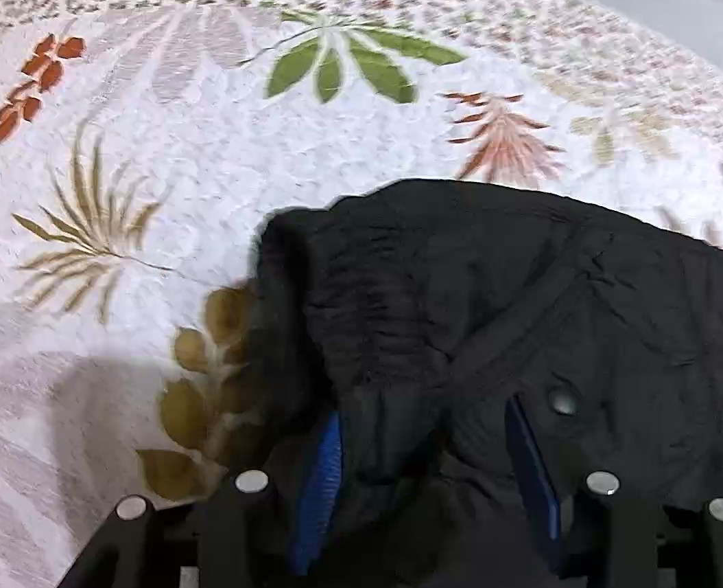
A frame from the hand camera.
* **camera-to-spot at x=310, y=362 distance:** 0.13 m.
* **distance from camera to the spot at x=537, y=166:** 0.23 m.
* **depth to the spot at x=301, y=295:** 0.13 m.
